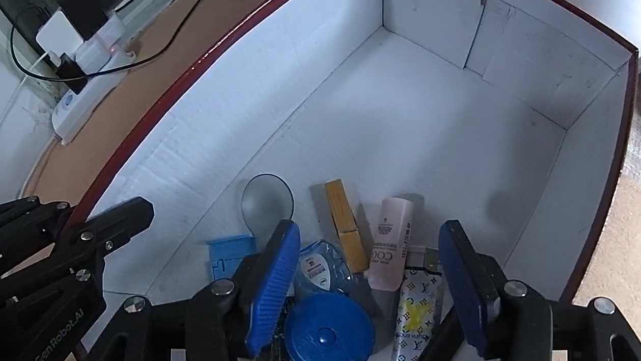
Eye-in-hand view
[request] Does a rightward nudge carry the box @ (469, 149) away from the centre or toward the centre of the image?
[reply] Away from the centre.
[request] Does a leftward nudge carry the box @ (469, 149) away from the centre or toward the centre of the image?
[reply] Toward the centre.
